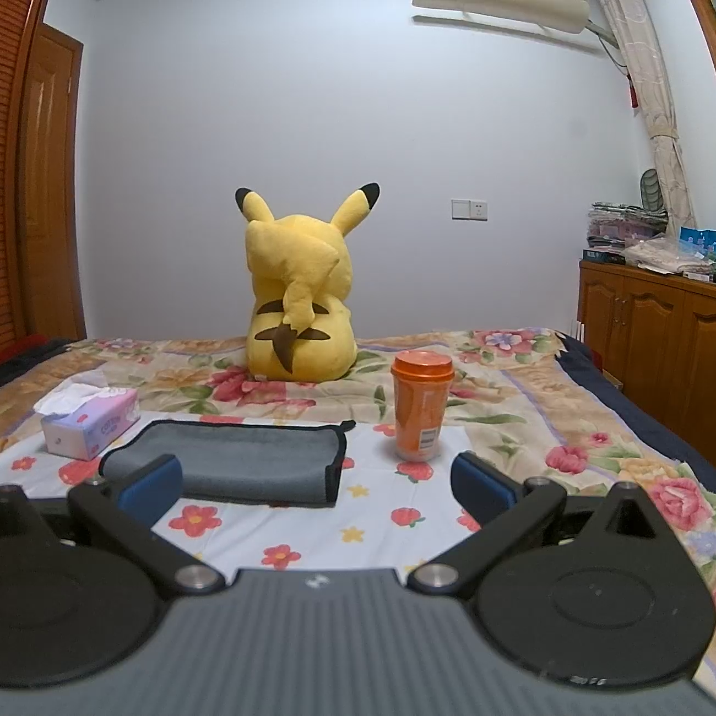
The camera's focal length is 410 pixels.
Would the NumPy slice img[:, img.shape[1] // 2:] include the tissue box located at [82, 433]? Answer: No
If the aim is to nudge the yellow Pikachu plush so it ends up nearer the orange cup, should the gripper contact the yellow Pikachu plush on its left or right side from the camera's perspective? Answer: Left
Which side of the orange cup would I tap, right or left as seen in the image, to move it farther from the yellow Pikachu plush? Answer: Left
